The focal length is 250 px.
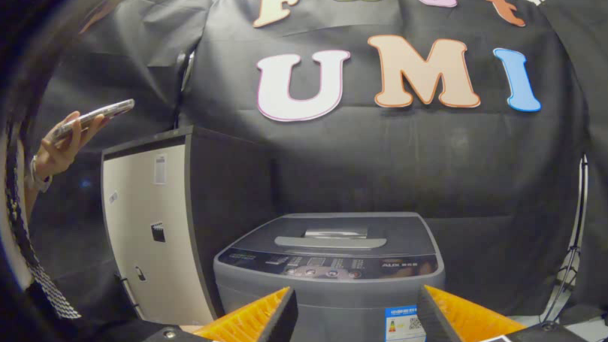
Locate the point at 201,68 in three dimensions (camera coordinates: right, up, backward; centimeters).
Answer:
(-42.3, 45.6, -83.5)

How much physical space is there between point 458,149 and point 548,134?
0.373 metres

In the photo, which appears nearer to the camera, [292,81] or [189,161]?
[189,161]

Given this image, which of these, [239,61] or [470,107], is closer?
[470,107]

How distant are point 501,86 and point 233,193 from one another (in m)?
0.857

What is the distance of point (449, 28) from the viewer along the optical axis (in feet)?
2.100

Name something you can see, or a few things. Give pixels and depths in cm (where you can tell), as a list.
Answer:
- tall cabinet (156,234): 39.5 cm
- label (405,337)
- washing machine (330,331)
- phone (88,118)

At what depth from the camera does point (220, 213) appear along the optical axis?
1.364 feet

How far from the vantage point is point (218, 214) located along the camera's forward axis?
409 millimetres

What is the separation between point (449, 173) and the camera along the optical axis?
1.973 feet

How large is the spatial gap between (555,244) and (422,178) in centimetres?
59.4

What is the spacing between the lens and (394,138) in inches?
25.60

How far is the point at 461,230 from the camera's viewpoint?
1.908 ft

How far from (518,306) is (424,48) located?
1104 mm

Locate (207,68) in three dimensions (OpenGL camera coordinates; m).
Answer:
(-0.395, 0.454, -0.831)

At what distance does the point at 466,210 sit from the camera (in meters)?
0.582

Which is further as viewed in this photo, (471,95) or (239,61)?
(239,61)

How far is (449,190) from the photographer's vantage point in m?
0.599
